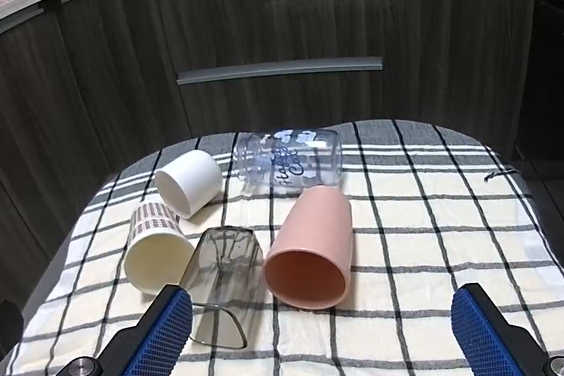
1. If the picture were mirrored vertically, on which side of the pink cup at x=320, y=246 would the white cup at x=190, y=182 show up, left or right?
left
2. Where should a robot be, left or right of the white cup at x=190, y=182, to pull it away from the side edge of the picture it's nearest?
right
